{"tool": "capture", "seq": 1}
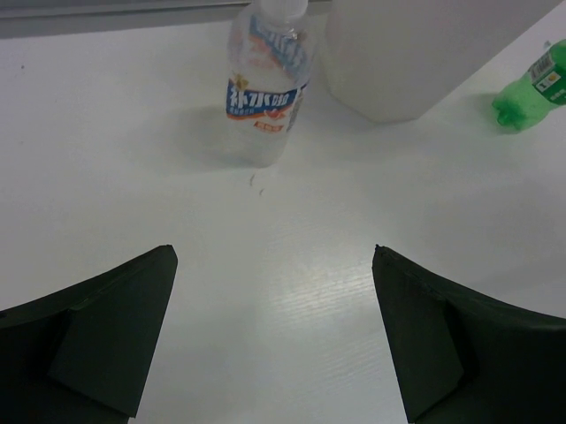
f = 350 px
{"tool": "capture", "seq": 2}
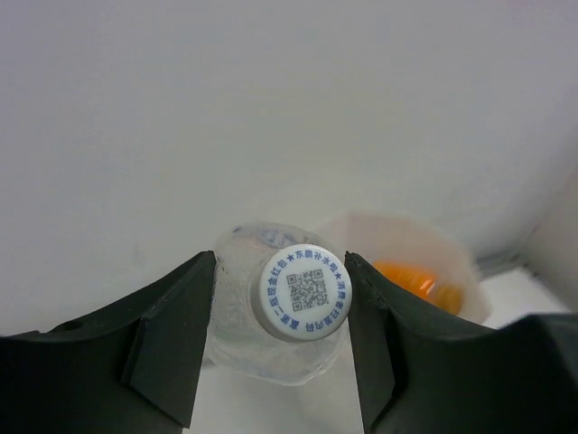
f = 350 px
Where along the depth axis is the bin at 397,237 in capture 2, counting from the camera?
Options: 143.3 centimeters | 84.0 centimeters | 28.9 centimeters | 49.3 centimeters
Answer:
49.3 centimeters
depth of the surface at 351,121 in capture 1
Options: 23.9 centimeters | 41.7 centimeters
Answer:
41.7 centimeters
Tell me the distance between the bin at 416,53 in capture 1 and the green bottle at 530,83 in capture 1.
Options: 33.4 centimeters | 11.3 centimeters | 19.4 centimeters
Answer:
19.4 centimeters
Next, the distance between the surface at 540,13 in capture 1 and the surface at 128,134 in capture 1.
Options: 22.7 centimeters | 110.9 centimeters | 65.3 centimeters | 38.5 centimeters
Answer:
38.5 centimeters
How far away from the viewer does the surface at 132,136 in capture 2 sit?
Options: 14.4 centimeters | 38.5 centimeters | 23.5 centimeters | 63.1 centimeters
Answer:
38.5 centimeters
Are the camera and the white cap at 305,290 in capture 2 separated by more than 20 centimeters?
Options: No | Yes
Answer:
No
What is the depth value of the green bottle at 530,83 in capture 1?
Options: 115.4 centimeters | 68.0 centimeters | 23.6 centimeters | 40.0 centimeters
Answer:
40.0 centimeters
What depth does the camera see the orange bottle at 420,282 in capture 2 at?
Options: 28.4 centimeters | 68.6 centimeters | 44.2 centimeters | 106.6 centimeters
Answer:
44.2 centimeters
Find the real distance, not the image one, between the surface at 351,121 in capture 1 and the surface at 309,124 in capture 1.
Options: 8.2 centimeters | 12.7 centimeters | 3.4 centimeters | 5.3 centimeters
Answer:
5.3 centimeters
